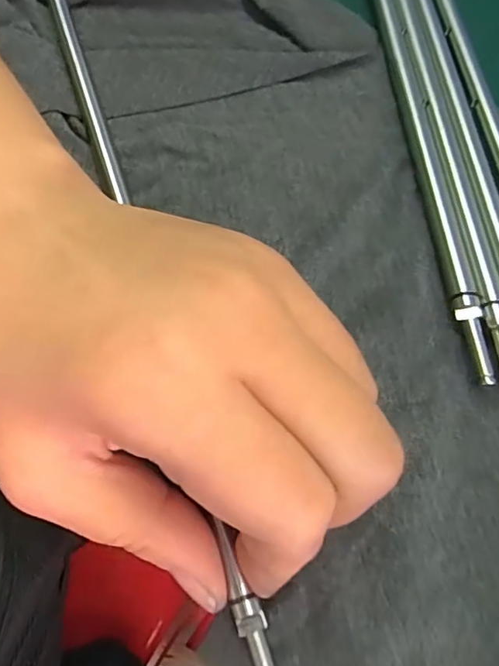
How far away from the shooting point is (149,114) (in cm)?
19.3

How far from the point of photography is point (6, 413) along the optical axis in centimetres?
11.4

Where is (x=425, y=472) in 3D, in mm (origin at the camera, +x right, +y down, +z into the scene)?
(47, 36, 148)

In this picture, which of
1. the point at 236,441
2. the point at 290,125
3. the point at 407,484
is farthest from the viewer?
the point at 290,125

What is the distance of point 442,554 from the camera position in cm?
14.1

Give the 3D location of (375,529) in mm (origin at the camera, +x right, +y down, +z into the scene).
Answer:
(32, 50, 143)

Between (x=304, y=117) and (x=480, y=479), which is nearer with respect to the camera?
(x=480, y=479)

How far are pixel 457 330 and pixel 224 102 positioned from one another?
0.379ft

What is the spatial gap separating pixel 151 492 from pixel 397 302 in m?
0.09

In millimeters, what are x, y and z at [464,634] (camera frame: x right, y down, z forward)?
(51, 71, 136)

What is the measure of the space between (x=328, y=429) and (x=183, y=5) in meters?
0.19

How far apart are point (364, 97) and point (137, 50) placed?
0.09 metres

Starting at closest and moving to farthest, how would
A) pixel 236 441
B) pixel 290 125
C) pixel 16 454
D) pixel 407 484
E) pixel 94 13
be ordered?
pixel 236 441
pixel 16 454
pixel 407 484
pixel 290 125
pixel 94 13

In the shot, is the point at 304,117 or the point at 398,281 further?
the point at 304,117

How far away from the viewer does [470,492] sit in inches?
5.84

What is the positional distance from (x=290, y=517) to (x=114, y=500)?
0.148ft

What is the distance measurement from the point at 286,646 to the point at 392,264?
0.11 meters

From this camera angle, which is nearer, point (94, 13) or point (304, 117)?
point (304, 117)

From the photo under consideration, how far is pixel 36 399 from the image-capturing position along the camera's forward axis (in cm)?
10.7

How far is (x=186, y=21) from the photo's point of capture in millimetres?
212

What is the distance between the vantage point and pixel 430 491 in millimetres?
147

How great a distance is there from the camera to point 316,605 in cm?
13.5

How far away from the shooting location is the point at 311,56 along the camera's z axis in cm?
19.8
